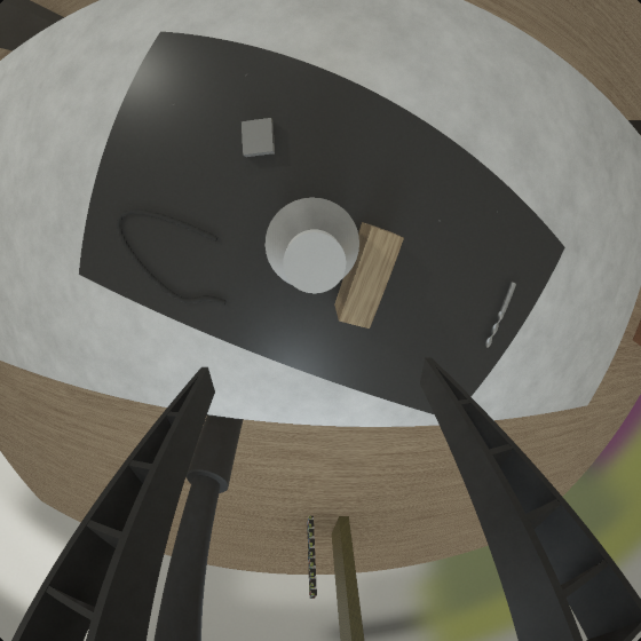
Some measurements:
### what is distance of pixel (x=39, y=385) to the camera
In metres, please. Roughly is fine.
1.30 meters.

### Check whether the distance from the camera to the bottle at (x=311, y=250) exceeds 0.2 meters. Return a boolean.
False

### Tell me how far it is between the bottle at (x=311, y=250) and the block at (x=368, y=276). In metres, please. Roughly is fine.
0.16 meters.

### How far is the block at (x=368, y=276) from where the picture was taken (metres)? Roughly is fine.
0.27 meters.

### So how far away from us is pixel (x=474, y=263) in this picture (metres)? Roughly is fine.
0.32 meters.

